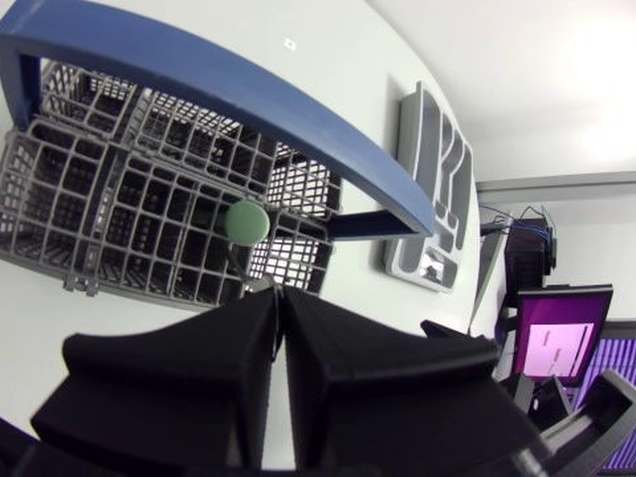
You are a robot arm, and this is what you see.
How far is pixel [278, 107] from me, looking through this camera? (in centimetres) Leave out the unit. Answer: 7.4
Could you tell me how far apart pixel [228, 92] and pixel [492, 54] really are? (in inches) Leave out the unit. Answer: 31.1
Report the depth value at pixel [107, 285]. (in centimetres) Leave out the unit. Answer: 12.3
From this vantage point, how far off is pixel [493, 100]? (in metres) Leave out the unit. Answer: 0.721
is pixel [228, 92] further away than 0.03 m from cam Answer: Yes
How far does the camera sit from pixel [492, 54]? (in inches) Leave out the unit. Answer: 21.7
